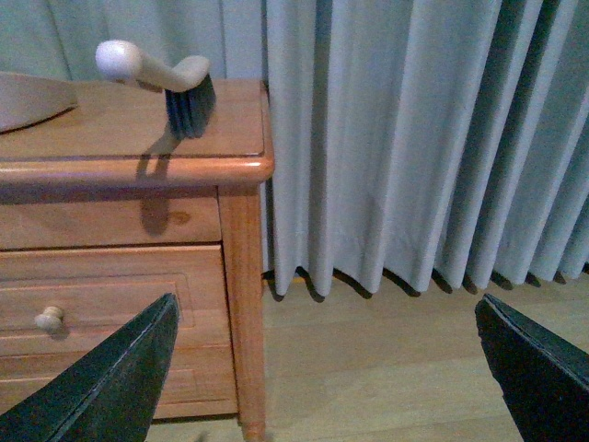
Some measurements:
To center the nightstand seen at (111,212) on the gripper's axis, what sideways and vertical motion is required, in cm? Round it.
Move the gripper 19 cm left and 10 cm down.

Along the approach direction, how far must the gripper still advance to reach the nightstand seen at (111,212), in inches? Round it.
About 9 in, forward only.

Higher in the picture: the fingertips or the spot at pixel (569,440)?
The fingertips are higher in the picture.

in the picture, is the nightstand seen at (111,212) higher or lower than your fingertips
The nightstand seen at (111,212) is higher in the picture.

